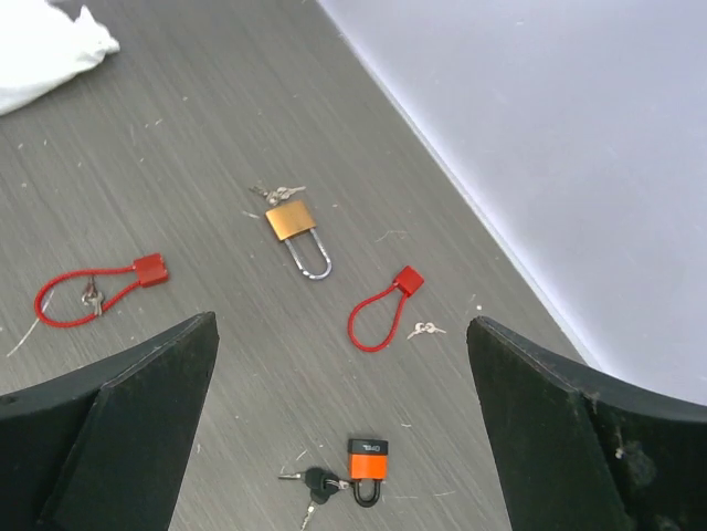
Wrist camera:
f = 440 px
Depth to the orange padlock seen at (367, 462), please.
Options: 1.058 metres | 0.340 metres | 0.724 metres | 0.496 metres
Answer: 0.496 metres
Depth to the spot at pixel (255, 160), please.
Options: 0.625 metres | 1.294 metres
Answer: 0.625 metres
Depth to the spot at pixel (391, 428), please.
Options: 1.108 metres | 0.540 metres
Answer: 0.540 metres
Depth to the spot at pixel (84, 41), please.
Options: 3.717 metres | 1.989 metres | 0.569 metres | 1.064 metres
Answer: 0.569 metres
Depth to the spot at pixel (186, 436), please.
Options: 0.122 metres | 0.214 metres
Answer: 0.122 metres
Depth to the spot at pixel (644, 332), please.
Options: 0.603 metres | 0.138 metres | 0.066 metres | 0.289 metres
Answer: 0.603 metres
